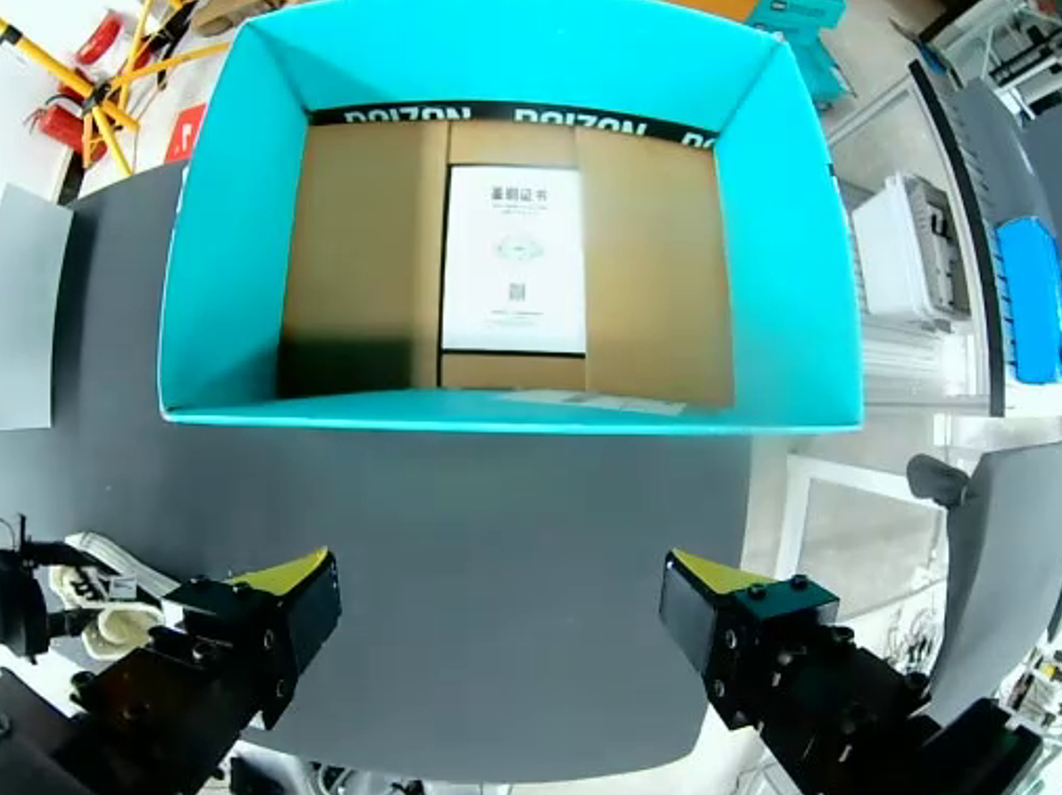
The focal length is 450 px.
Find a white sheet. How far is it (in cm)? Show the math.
Position in the image: (511, 256)
Edges: (443, 261), (582, 261)
Apparent span = 582 - 443 = 139 px
True span ≈ 11.3 cm
Distance from the camera = focal length × true span / apparent span = 450 × 11.3 / 139 = 36.6 cm
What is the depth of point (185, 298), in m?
0.207
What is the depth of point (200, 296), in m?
0.222
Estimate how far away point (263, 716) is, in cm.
6.2
